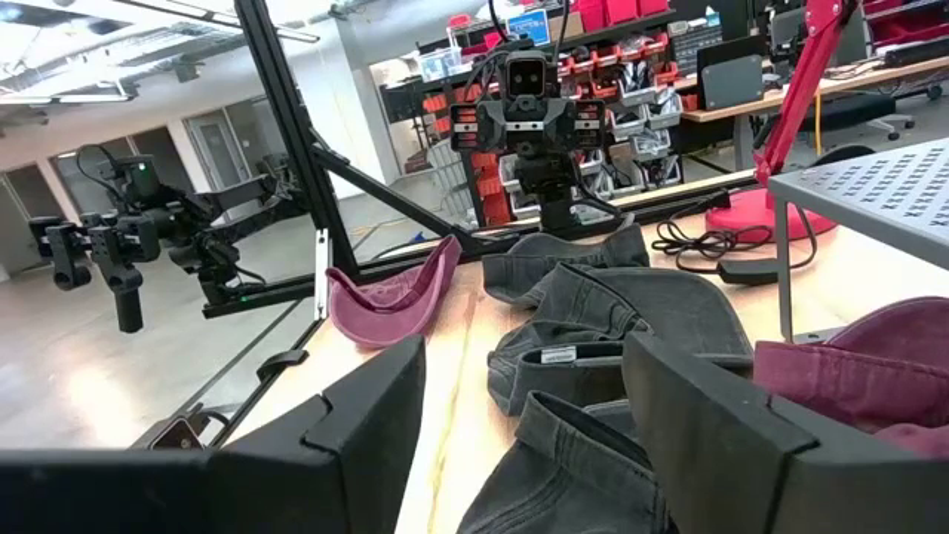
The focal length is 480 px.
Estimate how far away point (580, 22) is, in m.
2.20
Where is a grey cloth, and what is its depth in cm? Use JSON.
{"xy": [515, 269], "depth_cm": 59.3}
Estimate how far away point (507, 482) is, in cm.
29.3
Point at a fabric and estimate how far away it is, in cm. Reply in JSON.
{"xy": [380, 312], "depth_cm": 63.7}
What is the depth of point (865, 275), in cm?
44.6
